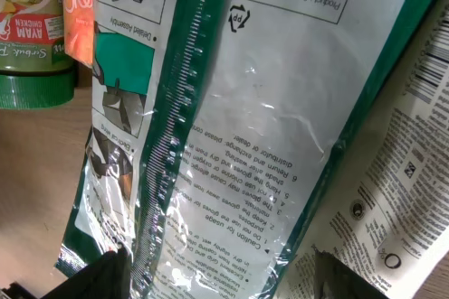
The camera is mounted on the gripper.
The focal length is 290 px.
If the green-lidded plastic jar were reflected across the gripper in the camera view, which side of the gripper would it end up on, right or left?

right

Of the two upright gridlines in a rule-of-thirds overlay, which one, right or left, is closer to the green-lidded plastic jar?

left

